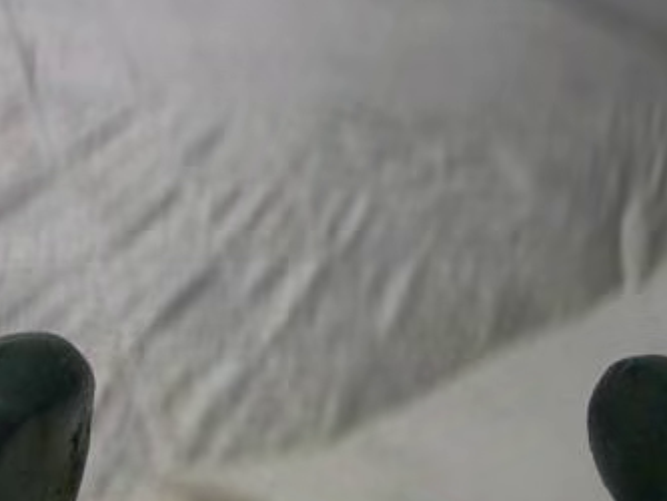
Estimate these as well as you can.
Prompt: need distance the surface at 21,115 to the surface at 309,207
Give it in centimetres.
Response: 25 centimetres

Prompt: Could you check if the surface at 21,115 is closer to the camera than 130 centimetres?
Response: yes

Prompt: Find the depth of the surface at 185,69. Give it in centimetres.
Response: 82 centimetres

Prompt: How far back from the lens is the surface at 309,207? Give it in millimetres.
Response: 721 millimetres

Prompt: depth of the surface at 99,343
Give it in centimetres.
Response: 53 centimetres

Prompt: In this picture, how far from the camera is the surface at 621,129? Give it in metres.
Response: 1.06 metres

